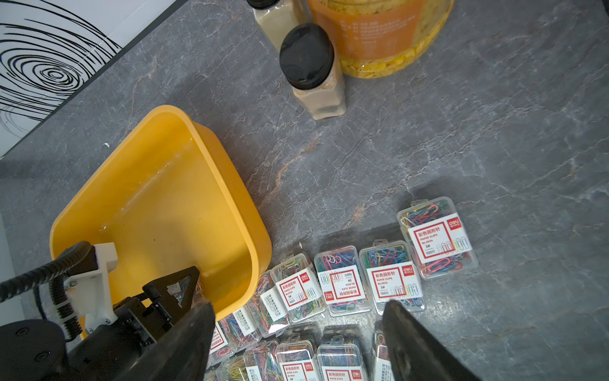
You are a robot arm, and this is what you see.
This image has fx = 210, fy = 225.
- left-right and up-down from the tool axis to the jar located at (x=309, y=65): 1 cm right / 9 cm up
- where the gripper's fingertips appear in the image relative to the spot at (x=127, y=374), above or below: above
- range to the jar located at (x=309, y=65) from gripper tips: 16 cm
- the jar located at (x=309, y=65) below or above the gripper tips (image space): above
